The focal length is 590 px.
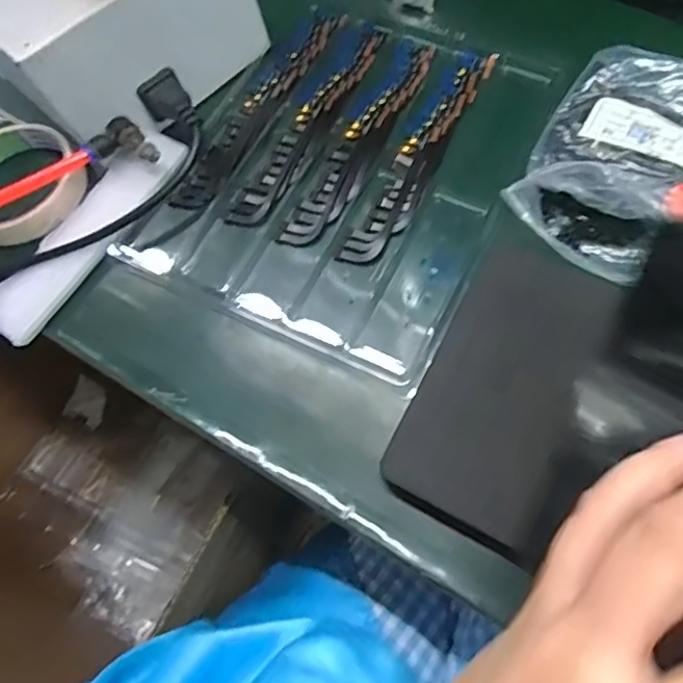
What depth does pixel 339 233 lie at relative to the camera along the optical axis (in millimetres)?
381

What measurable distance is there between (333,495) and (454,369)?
9.4 cm

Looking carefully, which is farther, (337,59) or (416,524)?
(337,59)

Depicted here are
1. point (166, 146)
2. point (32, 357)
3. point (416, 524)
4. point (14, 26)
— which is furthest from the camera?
point (32, 357)

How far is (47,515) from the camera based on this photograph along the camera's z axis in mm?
880

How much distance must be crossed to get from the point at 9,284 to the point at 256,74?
221 mm

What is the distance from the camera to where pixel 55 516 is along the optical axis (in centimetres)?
88.5

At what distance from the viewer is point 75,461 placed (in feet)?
3.053

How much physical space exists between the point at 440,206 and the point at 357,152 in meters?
0.075

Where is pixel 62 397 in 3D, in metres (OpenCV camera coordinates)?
(-0.388, 0.074, 0.909)

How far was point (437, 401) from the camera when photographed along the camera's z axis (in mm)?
321

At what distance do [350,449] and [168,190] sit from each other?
0.692 ft

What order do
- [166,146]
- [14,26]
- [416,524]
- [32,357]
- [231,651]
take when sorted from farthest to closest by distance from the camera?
[32,357]
[166,146]
[14,26]
[416,524]
[231,651]

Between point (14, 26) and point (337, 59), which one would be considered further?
point (337, 59)

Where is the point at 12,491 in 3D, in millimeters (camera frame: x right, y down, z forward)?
(-443, 198, 906)

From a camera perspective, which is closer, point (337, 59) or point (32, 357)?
point (337, 59)

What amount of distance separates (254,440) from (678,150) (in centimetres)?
31.6

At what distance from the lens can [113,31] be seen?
0.359 m

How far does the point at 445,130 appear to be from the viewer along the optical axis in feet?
1.308

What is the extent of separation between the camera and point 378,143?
0.402 metres

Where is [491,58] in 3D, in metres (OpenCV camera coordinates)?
(0.111, -0.210, 0.412)

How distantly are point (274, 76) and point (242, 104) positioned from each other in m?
0.034

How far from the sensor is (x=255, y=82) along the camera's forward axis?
17.20 inches
